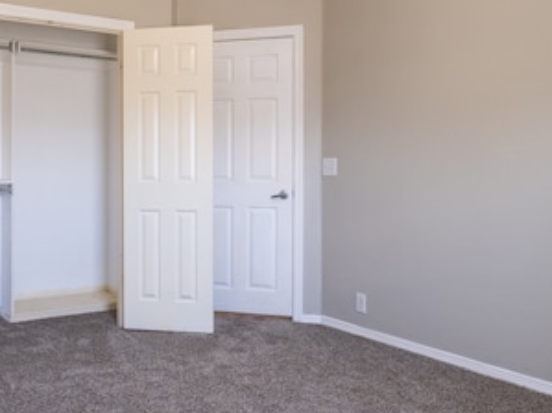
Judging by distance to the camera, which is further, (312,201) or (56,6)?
(312,201)

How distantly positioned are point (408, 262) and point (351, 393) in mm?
1032

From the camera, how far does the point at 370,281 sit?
386 centimetres

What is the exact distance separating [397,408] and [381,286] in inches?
43.9

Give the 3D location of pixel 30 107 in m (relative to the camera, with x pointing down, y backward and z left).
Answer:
(-0.78, -4.09, 1.93)

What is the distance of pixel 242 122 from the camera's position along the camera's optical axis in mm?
4199

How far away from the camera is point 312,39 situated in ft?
13.4

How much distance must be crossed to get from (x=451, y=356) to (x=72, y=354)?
86.4 inches

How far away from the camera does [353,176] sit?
3.92 m

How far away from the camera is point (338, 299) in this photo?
406 cm

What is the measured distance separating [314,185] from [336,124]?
46 cm

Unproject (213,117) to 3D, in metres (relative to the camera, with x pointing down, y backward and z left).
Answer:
(-0.66, -4.04, 0.47)

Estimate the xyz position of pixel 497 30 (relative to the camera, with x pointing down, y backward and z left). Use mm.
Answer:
(-944, -3160, -1144)

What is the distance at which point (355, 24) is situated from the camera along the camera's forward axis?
385cm

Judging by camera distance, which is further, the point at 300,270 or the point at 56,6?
the point at 300,270

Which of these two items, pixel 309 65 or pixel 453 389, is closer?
pixel 453 389

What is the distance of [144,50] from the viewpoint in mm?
3715

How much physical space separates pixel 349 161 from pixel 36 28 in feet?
8.34

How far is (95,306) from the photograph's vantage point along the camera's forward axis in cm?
409

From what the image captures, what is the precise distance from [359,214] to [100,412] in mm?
2139

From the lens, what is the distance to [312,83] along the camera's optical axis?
4.09 meters
